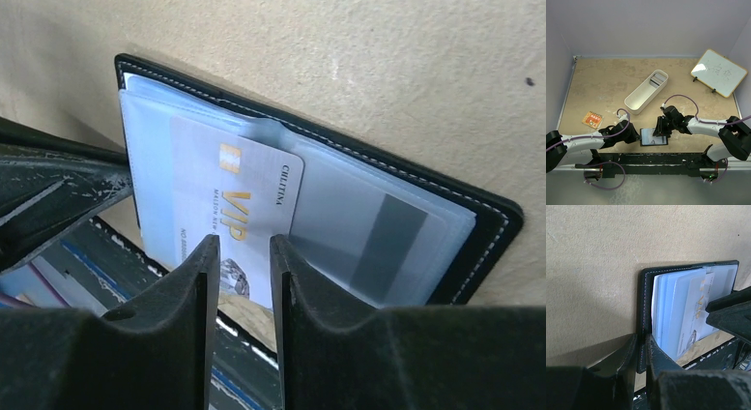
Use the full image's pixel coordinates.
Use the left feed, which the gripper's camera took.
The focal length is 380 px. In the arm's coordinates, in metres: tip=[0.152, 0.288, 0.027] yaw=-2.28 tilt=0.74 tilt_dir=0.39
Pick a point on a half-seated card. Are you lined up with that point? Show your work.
Half-seated card: pixel (232, 188)
Going straight down, the gripper lands at: (255, 233)
Gap right in the picture ≈ -0.009 m
Gap up in the picture ≈ 0.018 m
Picture right, in the arm's axes = (cos(yaw), sin(yaw)) = (cos(-2.28), sin(-2.28)) = (-0.651, -0.759)
Picture up, in the arm's axes = (-sin(yaw), cos(yaw)) = (0.759, -0.651)
Move = gap right × picture right + gap up × picture up = -0.009 × (-0.651, -0.759) + 0.018 × (0.759, -0.651) = (0.020, -0.005) m
New position = tip + move = (0.152, 0.288) + (0.020, -0.005) = (0.172, 0.283) m
Distance to move = √(0.020² + (-0.005)²) = 0.021 m
Lined up (within 0.02 m)? 0.021 ≥ 0.02, so no
